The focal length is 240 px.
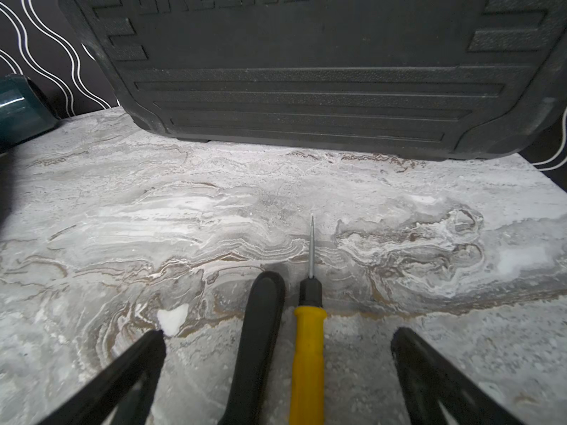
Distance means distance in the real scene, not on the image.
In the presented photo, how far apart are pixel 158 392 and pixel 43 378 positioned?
136 millimetres

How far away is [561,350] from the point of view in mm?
124

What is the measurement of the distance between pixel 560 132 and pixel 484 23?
5.24 inches

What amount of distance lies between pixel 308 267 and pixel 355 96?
4.84 inches

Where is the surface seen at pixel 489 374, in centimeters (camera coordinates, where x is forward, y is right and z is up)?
(12.1, 10.3, -7.5)

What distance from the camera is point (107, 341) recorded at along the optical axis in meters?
0.15

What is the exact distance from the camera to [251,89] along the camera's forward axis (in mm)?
192

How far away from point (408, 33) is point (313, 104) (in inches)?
2.86

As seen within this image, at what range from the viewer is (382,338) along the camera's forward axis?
0.443ft

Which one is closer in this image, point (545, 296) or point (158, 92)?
point (545, 296)

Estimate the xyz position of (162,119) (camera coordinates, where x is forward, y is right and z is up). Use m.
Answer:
(0.245, -0.127, 0.090)

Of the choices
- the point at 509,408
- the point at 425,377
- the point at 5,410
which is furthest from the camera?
the point at 5,410

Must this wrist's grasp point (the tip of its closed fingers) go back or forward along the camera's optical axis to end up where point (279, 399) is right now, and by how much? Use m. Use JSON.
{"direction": "forward", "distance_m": 0.029}

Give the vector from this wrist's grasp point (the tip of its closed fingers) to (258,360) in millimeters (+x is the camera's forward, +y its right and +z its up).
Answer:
(25, -17, -20)

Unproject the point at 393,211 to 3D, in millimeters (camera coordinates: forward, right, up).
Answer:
(185, 85, 1)

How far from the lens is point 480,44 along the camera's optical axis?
0.14 m

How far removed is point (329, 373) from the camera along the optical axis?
0.13 m

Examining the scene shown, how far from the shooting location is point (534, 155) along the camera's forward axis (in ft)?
0.69

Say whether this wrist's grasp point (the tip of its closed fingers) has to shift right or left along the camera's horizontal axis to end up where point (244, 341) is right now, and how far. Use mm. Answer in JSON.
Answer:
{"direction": "left", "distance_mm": 24}

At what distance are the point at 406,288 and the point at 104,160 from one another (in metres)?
0.32

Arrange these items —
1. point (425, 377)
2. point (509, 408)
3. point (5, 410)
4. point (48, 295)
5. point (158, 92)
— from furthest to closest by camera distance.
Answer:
point (158, 92) → point (48, 295) → point (5, 410) → point (509, 408) → point (425, 377)

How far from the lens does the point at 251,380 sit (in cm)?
11.5

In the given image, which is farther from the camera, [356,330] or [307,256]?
[307,256]

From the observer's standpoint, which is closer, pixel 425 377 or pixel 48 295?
pixel 425 377

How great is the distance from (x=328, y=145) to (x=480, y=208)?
12.6cm

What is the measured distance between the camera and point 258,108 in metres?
0.21

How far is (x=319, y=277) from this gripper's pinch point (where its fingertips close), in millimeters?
70
